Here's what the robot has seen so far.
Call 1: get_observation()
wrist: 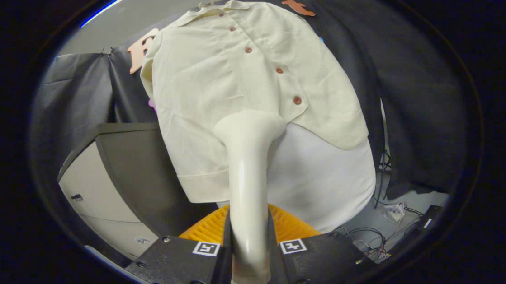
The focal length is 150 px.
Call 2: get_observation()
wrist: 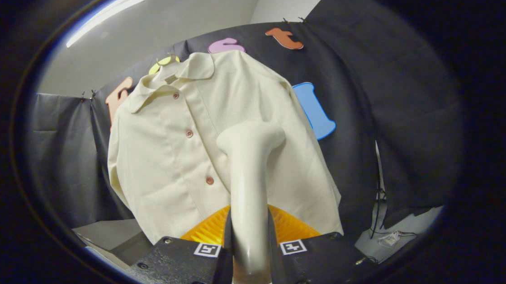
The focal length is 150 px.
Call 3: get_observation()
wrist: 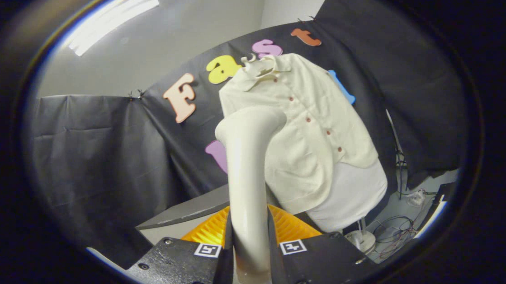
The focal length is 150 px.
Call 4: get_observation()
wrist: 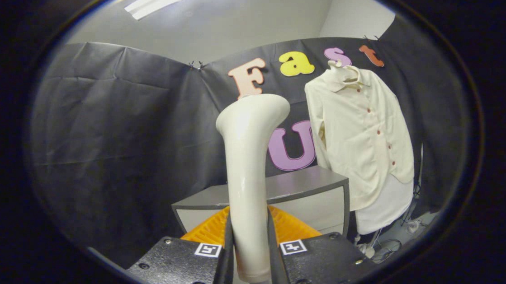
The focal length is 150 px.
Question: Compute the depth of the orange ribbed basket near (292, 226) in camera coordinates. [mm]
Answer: 93

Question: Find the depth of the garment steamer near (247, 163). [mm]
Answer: 130

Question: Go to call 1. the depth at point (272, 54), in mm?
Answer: 249

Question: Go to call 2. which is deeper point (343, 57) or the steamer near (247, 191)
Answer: point (343, 57)

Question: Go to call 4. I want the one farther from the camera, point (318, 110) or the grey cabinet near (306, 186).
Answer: point (318, 110)

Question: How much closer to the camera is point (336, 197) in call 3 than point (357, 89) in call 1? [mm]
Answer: 174

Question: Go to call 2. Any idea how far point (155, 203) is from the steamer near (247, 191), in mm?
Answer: 212

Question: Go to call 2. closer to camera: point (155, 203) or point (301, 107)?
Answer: point (155, 203)

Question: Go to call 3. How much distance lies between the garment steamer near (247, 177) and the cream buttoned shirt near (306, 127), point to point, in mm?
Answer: 377

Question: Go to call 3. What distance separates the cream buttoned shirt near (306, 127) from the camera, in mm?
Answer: 449

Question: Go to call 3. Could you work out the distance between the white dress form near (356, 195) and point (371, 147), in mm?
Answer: 192

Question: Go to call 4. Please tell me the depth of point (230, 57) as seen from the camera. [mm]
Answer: 942

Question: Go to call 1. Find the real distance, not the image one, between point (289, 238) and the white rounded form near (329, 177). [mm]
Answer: 200

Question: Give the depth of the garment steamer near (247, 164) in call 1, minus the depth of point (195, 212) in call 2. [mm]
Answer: -80

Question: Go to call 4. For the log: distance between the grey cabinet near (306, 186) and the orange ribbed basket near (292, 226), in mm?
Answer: 297

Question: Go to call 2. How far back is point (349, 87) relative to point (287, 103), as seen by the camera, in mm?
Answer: 341

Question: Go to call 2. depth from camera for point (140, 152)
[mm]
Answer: 232

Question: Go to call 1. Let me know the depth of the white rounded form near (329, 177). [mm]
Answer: 241

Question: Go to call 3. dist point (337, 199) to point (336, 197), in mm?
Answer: 11

